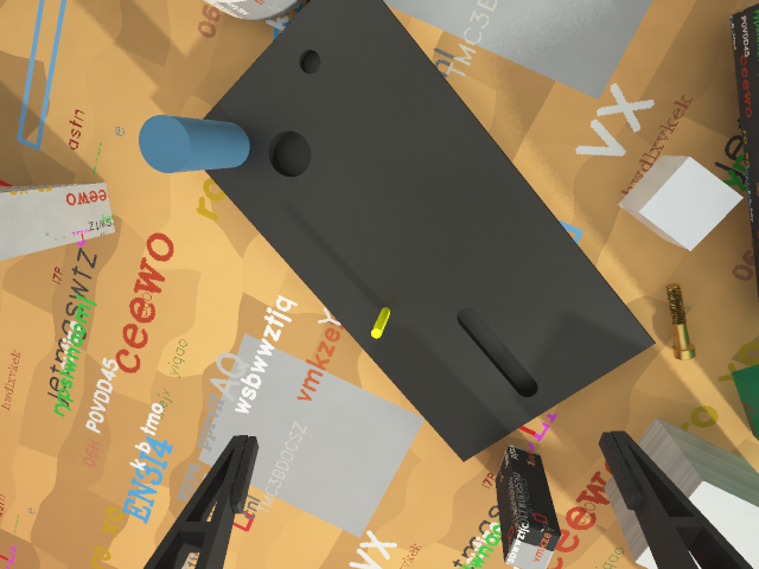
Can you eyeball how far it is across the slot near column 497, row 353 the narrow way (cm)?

1 cm

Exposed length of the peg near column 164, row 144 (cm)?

5 cm

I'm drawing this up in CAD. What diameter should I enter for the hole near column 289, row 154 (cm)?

2 cm

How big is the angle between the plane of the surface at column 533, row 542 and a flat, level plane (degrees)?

0 degrees

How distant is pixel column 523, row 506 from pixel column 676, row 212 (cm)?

14 cm

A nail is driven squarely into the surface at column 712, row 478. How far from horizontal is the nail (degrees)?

1 degree

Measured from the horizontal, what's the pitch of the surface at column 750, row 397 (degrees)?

90 degrees

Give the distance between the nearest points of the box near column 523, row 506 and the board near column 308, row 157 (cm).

1 cm

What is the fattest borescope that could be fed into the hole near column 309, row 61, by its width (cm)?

1 cm

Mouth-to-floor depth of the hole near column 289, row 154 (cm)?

1 cm

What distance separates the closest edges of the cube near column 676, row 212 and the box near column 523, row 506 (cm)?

13 cm

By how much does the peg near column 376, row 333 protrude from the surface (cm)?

3 cm

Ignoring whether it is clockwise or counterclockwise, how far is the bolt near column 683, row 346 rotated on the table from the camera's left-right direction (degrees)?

73 degrees

